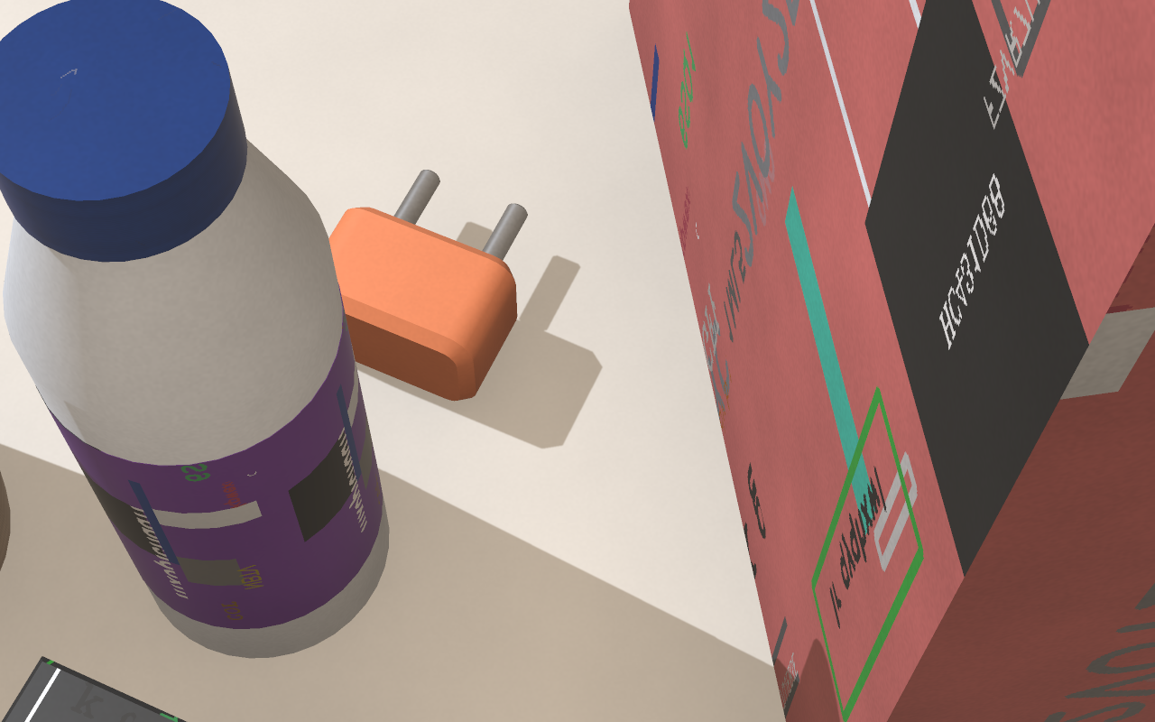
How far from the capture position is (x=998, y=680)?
0.22 m

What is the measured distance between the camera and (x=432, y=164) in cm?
36.3

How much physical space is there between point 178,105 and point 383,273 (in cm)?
12.0

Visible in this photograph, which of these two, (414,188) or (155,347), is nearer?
(155,347)

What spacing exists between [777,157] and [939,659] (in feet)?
0.25

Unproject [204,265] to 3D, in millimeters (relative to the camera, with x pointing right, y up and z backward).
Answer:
(-46, 12, -217)

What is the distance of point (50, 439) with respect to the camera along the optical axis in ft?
1.09

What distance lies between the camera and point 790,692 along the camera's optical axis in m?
0.30

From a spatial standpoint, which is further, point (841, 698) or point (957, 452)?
point (841, 698)

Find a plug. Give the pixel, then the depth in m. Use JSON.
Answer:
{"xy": [425, 294], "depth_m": 0.321}

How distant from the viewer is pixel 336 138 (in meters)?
0.37

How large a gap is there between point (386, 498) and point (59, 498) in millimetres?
60

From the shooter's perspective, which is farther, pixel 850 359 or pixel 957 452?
pixel 850 359

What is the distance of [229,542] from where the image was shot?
0.27m

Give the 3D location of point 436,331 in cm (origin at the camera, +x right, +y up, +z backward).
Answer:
(-2.5, 0.5, -31.8)

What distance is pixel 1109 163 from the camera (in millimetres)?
133

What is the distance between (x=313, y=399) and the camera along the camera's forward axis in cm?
24.7

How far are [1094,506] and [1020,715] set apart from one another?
7.2cm
